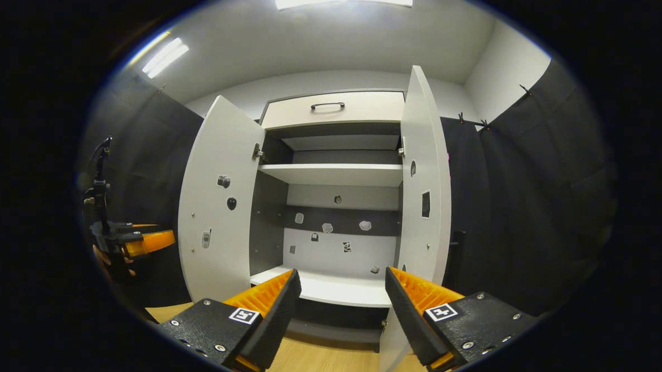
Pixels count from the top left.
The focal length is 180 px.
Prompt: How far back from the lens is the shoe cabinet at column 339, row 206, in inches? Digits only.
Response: 26.8

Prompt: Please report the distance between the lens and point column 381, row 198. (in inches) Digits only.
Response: 25.3

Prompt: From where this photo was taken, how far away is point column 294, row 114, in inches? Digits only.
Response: 18.6

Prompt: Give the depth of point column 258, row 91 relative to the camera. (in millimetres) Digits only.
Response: 2072

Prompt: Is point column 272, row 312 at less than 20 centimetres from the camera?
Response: yes

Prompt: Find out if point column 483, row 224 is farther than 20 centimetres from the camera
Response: yes

